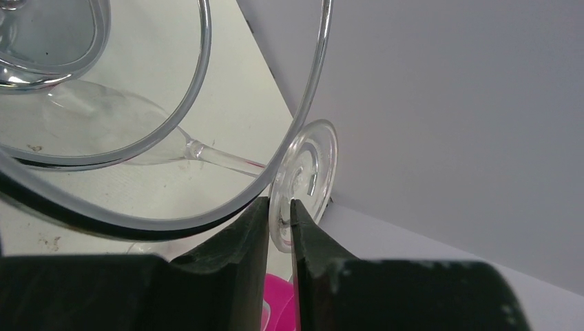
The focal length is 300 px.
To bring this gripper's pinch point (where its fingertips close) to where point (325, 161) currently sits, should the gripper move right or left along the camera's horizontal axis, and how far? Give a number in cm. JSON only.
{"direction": "right", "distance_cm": 2.5}

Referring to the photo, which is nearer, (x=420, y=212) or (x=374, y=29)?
(x=374, y=29)

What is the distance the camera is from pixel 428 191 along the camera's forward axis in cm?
59.0

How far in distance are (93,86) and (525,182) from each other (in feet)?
1.832

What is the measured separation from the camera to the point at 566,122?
31.6 centimetres

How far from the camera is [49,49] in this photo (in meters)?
0.234

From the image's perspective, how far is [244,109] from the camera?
466 mm

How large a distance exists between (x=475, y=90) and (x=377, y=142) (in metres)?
0.206

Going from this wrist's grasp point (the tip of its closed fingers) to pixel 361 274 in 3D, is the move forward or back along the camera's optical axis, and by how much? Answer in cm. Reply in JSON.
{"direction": "back", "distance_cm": 11.7}

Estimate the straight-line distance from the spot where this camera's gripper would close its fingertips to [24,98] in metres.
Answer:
0.242

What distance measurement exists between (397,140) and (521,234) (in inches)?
12.38

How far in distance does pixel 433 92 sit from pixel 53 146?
1.364 ft

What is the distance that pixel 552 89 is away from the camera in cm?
29.3

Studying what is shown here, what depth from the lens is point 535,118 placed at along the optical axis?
330 millimetres

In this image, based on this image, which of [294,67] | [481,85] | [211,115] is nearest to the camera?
[481,85]

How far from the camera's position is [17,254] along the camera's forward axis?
26.7 centimetres

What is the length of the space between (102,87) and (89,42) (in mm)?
43

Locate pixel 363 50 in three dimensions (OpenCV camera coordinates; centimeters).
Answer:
(9.1, -14.8, 37.1)

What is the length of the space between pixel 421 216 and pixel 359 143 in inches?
11.27

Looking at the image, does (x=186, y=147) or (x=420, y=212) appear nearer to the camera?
(x=186, y=147)

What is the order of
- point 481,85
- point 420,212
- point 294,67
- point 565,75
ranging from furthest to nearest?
point 420,212 → point 294,67 → point 481,85 → point 565,75

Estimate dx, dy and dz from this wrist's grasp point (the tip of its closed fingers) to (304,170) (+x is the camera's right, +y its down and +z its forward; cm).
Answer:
(1.2, -1.6, 0.7)

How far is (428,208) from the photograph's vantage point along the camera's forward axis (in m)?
0.660

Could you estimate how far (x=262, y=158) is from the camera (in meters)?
0.539

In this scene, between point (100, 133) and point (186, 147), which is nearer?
point (100, 133)

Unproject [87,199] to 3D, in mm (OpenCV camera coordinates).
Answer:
(-210, 31, 304)

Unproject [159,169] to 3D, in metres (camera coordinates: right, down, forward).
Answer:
(-0.161, 0.001, 0.366)
